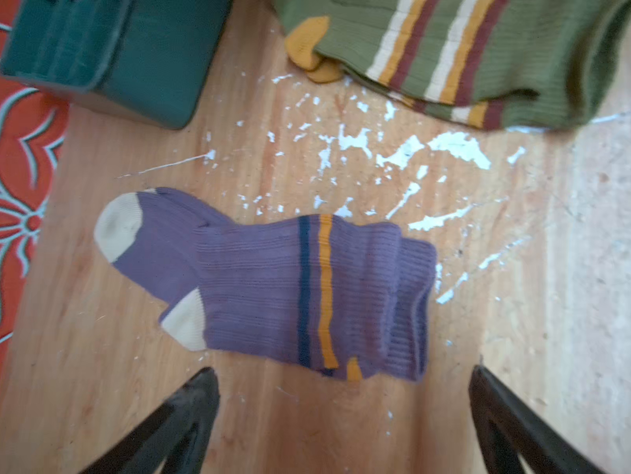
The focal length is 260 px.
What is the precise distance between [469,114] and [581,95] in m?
0.051

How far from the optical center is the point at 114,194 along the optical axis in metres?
0.362

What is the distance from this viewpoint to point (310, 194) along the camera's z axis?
0.690 feet

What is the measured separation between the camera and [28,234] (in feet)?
1.546

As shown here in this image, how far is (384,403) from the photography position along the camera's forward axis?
0.162m

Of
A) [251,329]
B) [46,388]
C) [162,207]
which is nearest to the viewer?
[251,329]

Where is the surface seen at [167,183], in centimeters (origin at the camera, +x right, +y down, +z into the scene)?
(-16.2, -5.6, 30.9)

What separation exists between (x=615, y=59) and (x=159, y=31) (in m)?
0.326

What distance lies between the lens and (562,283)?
0.409ft

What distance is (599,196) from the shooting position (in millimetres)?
121

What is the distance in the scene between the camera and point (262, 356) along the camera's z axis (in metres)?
0.205

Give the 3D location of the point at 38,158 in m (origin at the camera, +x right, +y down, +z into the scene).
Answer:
(-0.445, -0.119, 0.469)

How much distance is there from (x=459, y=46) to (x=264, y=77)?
0.565 feet

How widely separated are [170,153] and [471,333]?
33.3 cm

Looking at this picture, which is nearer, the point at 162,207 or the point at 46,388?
the point at 162,207

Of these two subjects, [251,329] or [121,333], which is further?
[121,333]

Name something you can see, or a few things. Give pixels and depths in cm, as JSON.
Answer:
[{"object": "purple sock", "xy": [267, 287], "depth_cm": 20.6}, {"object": "green sock", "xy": [488, 54], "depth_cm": 14.7}]

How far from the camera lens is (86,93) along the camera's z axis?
0.807 feet
